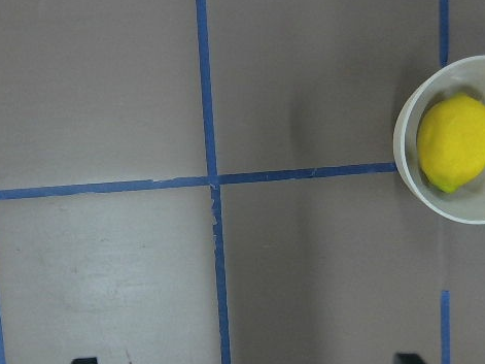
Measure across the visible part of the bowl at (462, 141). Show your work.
True span ≈ 14.5 cm
Edges: (462, 59), (462, 222)
Span in pixels = 222 - 59 = 163 px
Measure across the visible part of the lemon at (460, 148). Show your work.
True span ≈ 7.6 cm
Edges: (433, 106), (478, 174)
Span in pixels = sqrt((478 - 433)^2 + (174 - 106)^2) = 82 px
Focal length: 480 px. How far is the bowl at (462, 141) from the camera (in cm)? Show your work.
Depth = focal length * true span / span in pixels = 480 * 14.5 / 163 = 42.7 cm
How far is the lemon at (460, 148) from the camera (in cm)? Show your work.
Depth = focal length * true span / span in pixels = 480 * 7.6 / 82 = 44.5 cm
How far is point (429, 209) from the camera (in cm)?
50.5
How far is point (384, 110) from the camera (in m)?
0.491
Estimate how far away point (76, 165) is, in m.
0.489
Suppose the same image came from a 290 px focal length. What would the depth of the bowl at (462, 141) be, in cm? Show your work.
Depth = focal length * true span / span in pixels = 290 * 14.5 / 163 = 25.8 cm
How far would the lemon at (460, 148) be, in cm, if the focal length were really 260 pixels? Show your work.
Depth = focal length * true span / span in pixels = 260 * 7.6 / 82 = 24.1 cm
